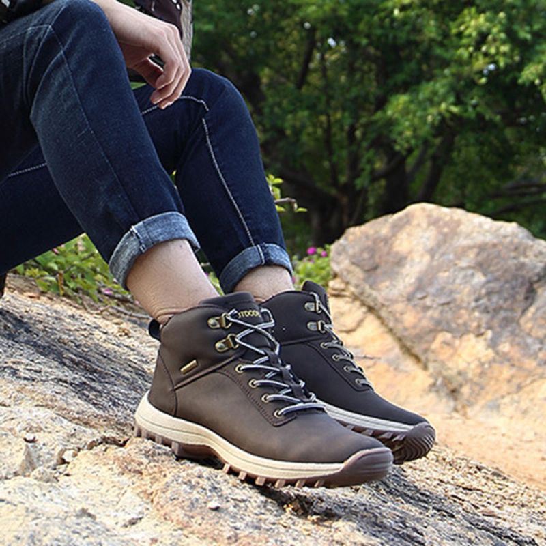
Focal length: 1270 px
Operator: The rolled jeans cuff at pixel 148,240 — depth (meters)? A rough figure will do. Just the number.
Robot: 1.44
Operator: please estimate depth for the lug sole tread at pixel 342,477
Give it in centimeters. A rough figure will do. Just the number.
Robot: 135
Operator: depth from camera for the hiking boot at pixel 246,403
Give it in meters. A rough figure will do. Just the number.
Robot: 1.44
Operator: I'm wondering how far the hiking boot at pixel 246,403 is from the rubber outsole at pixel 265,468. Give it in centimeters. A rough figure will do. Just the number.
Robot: 9
